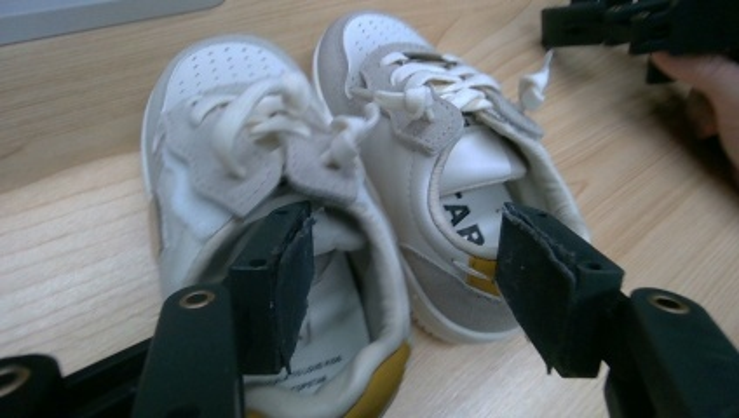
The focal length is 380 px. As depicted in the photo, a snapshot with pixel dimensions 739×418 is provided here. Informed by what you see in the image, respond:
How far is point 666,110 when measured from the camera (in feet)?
0.87

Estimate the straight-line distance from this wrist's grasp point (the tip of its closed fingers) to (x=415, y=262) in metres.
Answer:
0.02

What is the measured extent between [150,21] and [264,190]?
6.42 inches

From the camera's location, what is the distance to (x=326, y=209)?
0.297 ft

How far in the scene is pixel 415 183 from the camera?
0.12m

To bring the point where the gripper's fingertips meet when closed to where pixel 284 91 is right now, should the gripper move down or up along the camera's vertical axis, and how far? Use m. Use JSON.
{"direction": "up", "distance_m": 0.039}

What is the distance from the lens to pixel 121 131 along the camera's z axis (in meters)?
0.16

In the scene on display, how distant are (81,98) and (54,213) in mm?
55

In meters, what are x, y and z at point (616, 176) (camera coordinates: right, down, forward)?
(0.147, -0.020, 0.224)

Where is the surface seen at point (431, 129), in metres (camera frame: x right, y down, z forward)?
(0.019, -0.025, 0.116)

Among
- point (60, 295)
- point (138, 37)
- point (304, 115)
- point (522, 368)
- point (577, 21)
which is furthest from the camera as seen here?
point (577, 21)

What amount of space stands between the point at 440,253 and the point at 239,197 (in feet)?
0.20

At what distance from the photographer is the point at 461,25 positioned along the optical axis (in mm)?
249

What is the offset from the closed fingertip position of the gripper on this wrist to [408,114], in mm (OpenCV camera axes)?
(2, -37, 3)

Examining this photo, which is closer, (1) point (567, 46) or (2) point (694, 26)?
(2) point (694, 26)

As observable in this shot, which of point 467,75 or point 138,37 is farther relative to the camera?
point 138,37

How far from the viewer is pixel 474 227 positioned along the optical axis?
0.13 meters

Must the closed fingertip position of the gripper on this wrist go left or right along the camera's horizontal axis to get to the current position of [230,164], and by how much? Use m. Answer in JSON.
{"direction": "left", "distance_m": 0.044}

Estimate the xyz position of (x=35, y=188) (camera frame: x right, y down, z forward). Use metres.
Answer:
(-0.128, -0.008, 0.144)

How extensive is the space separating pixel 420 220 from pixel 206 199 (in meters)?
0.06

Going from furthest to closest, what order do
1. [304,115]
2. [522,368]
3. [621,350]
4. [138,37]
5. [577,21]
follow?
[577,21] → [138,37] → [522,368] → [304,115] → [621,350]

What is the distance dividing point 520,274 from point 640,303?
2.7 centimetres

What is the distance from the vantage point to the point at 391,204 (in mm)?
124

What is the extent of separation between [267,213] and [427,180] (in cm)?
5.3

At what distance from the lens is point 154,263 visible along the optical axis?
0.468ft

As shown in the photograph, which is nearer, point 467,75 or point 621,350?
point 621,350

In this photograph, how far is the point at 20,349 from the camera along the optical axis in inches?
4.81
